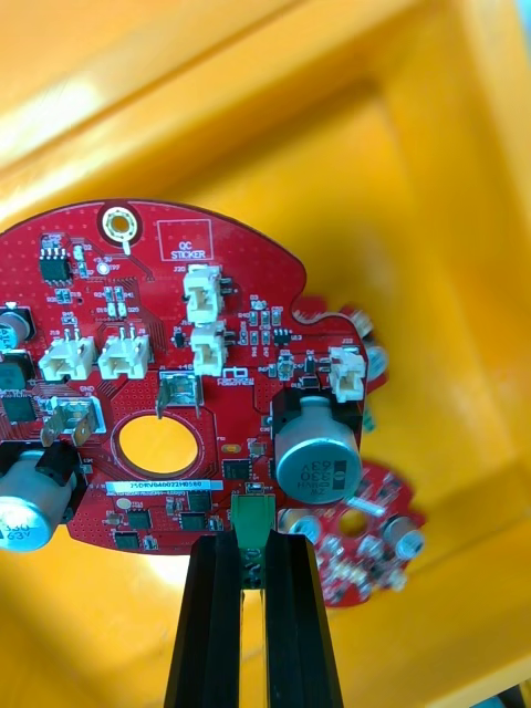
### Could you estimate how far the surface at column 341, row 614 is from the camera? [metres]
Its depth is about 0.272 meters.

### Could you estimate how far the surface at column 272, row 165 is from the camera? [metres]
Its depth is about 0.194 meters.

### Could you estimate how far the surface at column 273, row 20 is from the camera? [metres]
Its depth is about 0.124 meters.

### Could you estimate how far the surface at column 153, row 639 is from the camera? [metres]
Its depth is about 0.268 meters.

### Could you estimate how far the surface at column 406, row 530 is from the camera? [metres]
Its depth is about 0.246 meters.

### Could you estimate how far the surface at column 152, row 174 is from the camera? [metres]
Its depth is about 0.155 meters.

### camera to the surface at column 423, row 689 distance pls
[metres]
It's about 0.241 meters away.

